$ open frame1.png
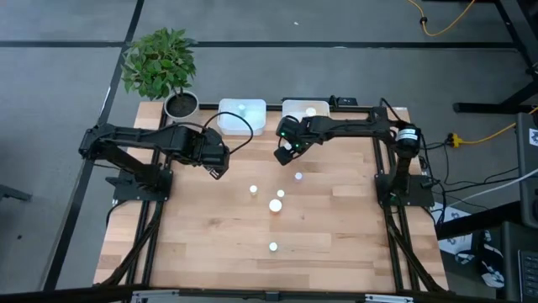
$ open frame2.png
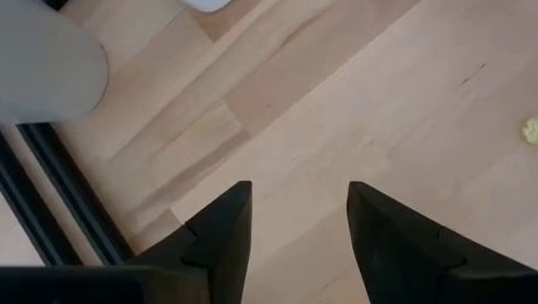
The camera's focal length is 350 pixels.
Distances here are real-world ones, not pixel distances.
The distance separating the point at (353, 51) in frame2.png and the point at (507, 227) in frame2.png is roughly 18.8 cm.
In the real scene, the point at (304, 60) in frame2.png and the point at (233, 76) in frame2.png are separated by 6.6 cm, point to point.
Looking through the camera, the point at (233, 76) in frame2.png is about 32.6 cm away.
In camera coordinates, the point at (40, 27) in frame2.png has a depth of 26.2 cm.
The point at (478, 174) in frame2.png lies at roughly 28.4 cm from the camera.
